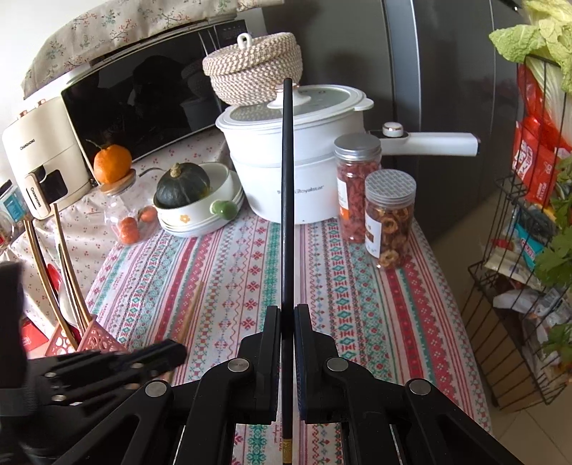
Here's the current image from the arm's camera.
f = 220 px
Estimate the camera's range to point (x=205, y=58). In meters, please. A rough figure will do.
0.37 m.
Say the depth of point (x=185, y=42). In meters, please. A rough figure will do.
0.43 m.
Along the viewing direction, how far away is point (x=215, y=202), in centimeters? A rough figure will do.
42 cm.
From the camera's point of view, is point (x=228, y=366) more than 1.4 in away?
Yes.
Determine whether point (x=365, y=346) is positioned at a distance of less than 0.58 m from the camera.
Yes.
